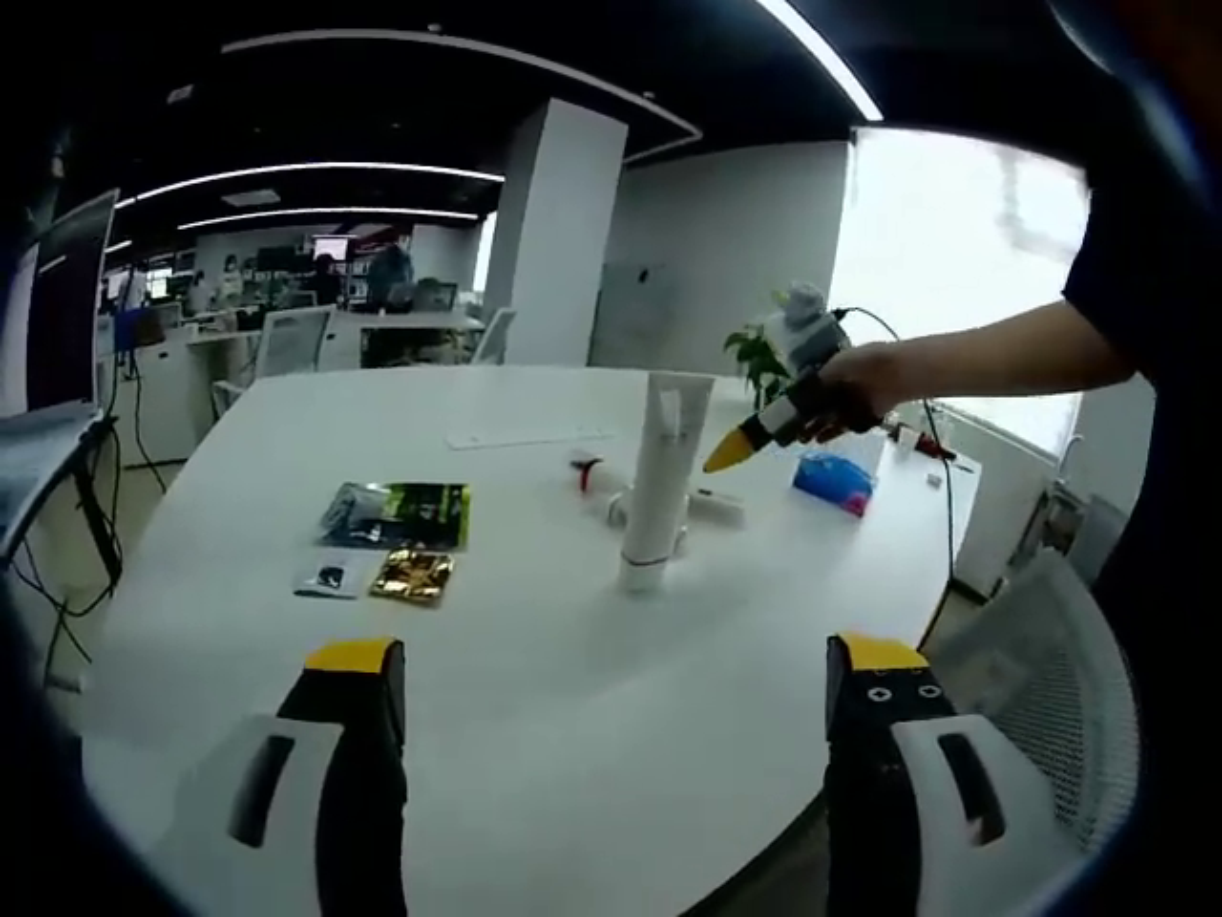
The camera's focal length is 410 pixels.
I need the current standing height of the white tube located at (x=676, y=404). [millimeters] approx. 181 mm
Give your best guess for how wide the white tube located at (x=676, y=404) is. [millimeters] approx. 41 mm
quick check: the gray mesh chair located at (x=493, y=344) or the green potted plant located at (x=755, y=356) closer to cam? the green potted plant
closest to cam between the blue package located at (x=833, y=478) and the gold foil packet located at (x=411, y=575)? the gold foil packet
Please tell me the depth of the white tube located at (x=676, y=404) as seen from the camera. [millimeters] approx. 280 mm
